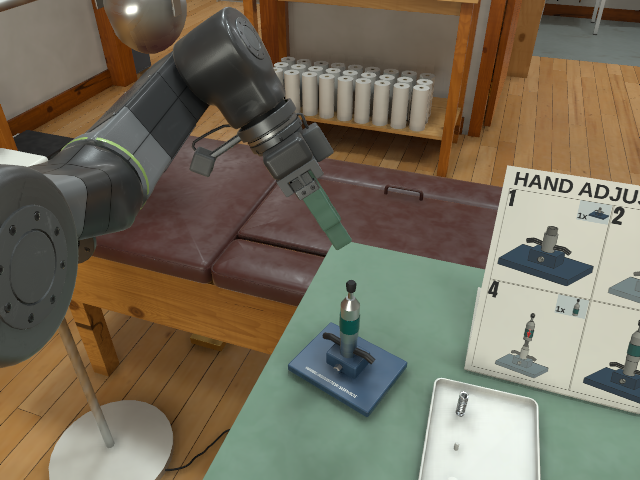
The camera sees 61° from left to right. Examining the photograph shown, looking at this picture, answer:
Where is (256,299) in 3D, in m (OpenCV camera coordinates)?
(-0.152, 0.142, 1.291)

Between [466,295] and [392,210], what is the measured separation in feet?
1.809

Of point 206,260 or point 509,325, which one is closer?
point 509,325

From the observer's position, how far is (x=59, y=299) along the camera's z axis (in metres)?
0.298

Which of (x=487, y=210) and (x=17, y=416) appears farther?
(x=17, y=416)

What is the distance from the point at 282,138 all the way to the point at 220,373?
1383mm

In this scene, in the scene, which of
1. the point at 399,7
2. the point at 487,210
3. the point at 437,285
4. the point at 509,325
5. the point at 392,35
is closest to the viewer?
the point at 509,325

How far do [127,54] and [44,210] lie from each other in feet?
12.975

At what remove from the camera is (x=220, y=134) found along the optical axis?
10.656 feet

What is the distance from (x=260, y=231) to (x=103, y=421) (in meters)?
0.676

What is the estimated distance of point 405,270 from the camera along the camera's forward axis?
3.228 ft

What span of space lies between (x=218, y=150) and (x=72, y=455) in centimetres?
130.4

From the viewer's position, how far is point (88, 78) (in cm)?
367.1

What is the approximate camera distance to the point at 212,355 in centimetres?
186.4

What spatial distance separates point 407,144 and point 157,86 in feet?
8.993

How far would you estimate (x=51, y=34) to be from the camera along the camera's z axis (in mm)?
3306

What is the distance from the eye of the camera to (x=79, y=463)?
4.920 ft

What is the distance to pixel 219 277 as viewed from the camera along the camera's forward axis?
127.6cm

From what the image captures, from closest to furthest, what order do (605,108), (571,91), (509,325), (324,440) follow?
(324,440) < (509,325) < (605,108) < (571,91)

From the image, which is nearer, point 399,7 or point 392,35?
point 399,7

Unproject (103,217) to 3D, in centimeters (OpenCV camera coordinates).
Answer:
(-14.8, -1.5, 36.9)

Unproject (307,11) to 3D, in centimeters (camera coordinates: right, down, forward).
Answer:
(-7.3, -132.5, 313.7)

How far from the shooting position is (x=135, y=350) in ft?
6.177
